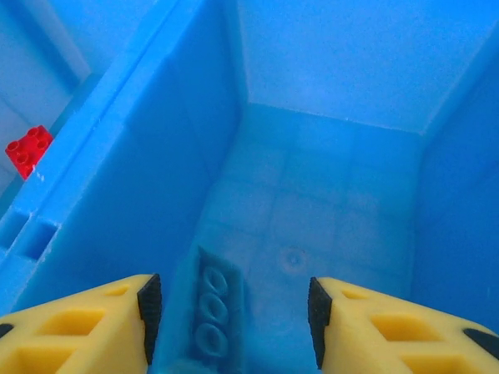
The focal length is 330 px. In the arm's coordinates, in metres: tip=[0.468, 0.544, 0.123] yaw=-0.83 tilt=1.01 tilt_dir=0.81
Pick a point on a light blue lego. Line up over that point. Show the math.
Light blue lego: pixel (212, 310)
Spot straight below the gripper: (252, 328)
Offset right in the picture: about -0.019 m
Offset up in the picture: about 0.007 m
Picture right, in the arm's axes = (cos(yaw), sin(yaw)) = (cos(-0.83), sin(-0.83)) = (0.675, -0.738)
Picture up, in the arm's axes = (-sin(yaw), cos(yaw)) = (0.738, 0.675)
Move = offset right * picture right + offset up * picture up = -0.019 * (0.675, -0.738) + 0.007 * (0.738, 0.675) = (-0.008, 0.019) m
Target = tip + move = (0.468, 0.544) + (-0.008, 0.019) = (0.460, 0.563) m
Distance to move = sqrt((-0.008)^2 + 0.019^2) = 0.021 m
Lined up before moving (within 0.02 m)? 0.021 >= 0.02, so no
